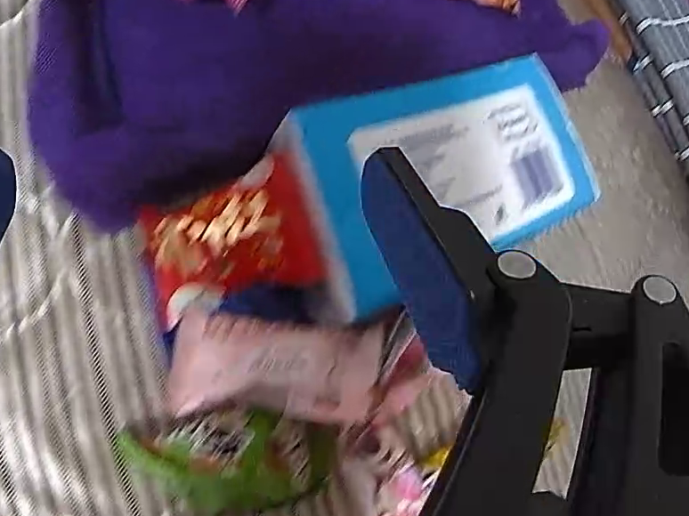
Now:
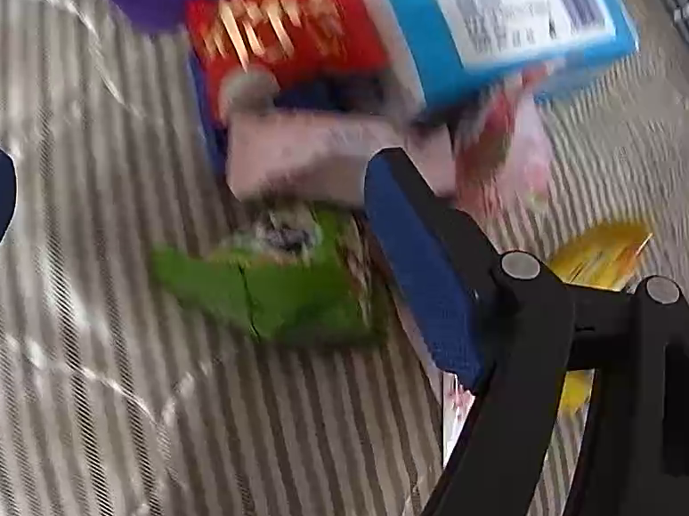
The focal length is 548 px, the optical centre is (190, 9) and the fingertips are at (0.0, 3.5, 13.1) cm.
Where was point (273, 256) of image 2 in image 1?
[210, 458]
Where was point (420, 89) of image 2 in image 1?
[352, 306]
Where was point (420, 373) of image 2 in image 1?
[357, 514]
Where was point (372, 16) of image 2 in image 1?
[311, 234]
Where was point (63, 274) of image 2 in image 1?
[41, 448]
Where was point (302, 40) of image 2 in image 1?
[242, 257]
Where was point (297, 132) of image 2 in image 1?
[231, 356]
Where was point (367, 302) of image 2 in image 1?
[303, 471]
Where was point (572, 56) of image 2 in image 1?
[522, 233]
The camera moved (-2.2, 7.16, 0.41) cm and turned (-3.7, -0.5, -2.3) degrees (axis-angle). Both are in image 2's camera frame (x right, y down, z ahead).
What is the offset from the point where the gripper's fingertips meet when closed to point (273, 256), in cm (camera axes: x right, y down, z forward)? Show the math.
Same point in image 1: (210, 458)
Lens distortion: too large to triangulate
Estimated depth: about 14.3 cm
Right of the camera: about 2.4 cm
Down from the camera: about 7.0 cm
From the fingertips = (right, down, depth) - fingertips = (2.4, 7.0, 14.3) - (0.0, 3.5, 13.1) = (2.4, 3.5, 1.2) cm
Between the fingers? no
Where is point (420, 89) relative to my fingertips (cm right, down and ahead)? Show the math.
Same point in image 1: (352, 306)
Lens distortion: too large to triangulate
Estimated depth: about 17.2 cm
Right of the camera: about 7.8 cm
Down from the camera: about 2.7 cm
From the fingertips = (right, down, depth) - fingertips = (7.8, 2.7, 17.2) - (0.0, 3.5, 13.1) = (7.8, -0.8, 4.1) cm
Between the fingers? no
